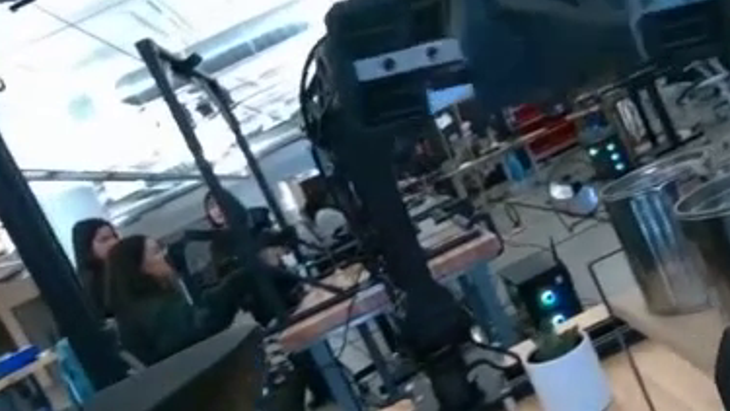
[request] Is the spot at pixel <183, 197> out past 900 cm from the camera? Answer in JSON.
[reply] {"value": false}
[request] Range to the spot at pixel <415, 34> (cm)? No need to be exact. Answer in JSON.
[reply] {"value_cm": 30}
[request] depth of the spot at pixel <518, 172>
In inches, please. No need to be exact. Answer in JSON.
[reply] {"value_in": 204}
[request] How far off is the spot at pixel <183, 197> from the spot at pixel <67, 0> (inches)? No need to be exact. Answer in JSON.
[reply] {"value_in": 65}
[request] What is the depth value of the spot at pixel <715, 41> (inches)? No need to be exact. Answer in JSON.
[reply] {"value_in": 11}
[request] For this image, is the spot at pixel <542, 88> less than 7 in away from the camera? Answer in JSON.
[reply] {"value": false}
